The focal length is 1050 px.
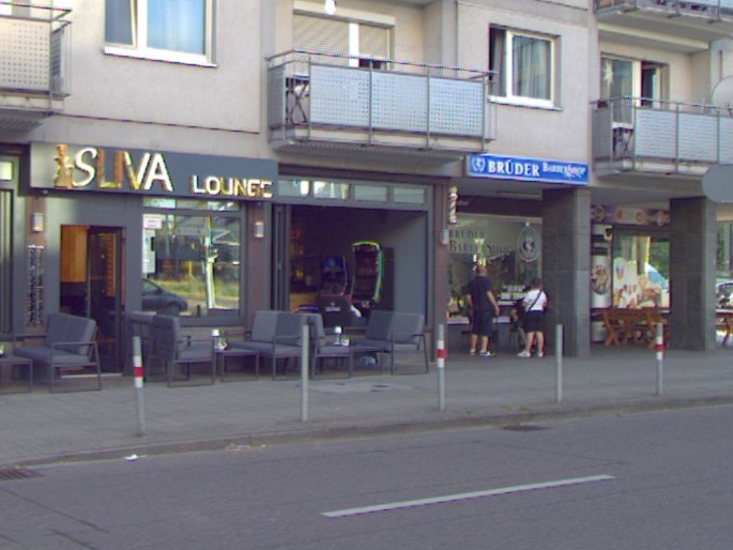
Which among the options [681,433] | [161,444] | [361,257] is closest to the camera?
[161,444]

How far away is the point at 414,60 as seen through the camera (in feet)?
61.6

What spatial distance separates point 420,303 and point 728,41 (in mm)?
9799

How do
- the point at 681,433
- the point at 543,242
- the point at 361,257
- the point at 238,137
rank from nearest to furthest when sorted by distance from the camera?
the point at 681,433
the point at 238,137
the point at 361,257
the point at 543,242

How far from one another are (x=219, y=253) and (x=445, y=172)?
505 centimetres

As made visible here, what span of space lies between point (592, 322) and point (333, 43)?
426 inches

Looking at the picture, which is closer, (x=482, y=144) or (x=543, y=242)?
(x=482, y=144)

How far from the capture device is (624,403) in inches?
555

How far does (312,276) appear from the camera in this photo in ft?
68.7

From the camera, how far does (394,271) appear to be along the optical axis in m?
19.2

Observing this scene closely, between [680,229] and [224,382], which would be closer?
[224,382]

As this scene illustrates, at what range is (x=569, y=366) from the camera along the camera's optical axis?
17375 millimetres

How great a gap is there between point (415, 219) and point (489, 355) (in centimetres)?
256

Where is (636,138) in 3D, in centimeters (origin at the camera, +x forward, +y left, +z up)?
(2072, -486, 244)

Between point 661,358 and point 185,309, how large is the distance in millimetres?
8141

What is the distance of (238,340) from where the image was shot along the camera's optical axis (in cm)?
1537

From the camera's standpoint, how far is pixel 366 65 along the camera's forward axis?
1639 cm

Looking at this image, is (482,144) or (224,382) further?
(482,144)

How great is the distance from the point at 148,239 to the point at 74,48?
2935mm

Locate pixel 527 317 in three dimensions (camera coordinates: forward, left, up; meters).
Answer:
(20.81, -2.92, -0.76)

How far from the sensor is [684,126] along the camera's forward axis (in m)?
21.4

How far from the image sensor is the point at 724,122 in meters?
22.0

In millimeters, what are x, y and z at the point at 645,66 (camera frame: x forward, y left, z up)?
(24333, -5899, 4345)
